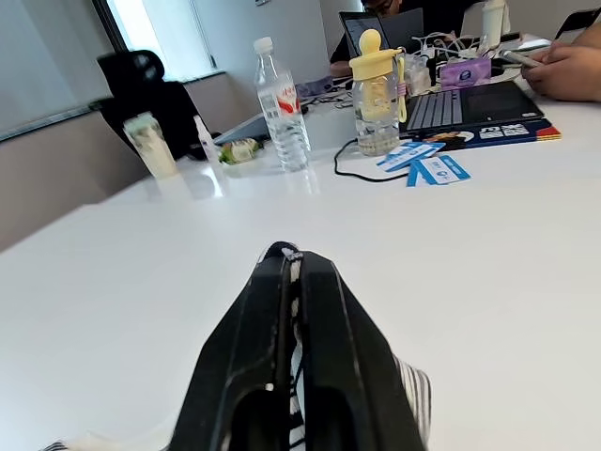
<question>Locate a yellow-lidded bottle with one point.</question>
<answer>[375, 95]</answer>
<question>Give the pixel coordinates of a pale cup.</question>
<answer>[150, 143]</answer>
